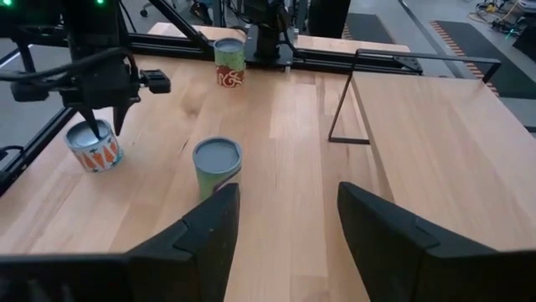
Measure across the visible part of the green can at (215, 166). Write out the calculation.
Physical size ≈ 5.6 cm
Opposite edges: (196, 170), (240, 163)
Size in the image = √((240 − 196)² + (170 − 163)²) = 45 px
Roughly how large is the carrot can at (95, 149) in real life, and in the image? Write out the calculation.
Physical size ≈ 8.1 cm
Opposite edges: (82, 122), (105, 169)
Size in the image = √((105 − 82)² + (169 − 122)²) = 52 px
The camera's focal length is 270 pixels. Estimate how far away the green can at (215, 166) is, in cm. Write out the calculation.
Distance = focal length × physical size ÷ size in the image = 270 × 5.6 ÷ 45 = 33.6 cm
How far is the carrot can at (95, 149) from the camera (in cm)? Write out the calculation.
Distance = focal length × physical size ÷ size in the image = 270 × 8.1 ÷ 52 = 42.1 cm
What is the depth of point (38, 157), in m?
0.440
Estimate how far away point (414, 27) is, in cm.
309.5
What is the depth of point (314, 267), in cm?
34.7
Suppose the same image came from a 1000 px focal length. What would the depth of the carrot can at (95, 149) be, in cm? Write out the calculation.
Distance = focal length × physical size ÷ size in the image = 1000 × 8.1 ÷ 52 = 155.8 cm
